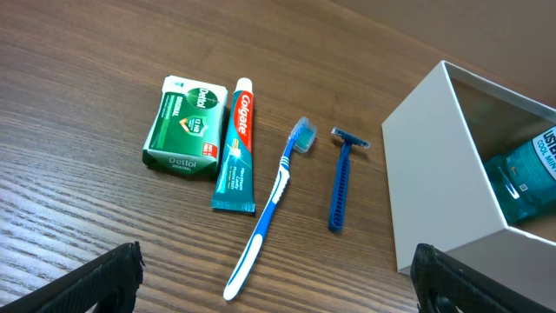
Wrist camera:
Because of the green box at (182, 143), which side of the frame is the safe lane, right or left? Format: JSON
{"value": "right"}
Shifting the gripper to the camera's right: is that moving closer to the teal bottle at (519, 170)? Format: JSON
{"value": "yes"}
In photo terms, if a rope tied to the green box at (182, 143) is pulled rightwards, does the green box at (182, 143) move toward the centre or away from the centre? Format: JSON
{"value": "toward the centre"}
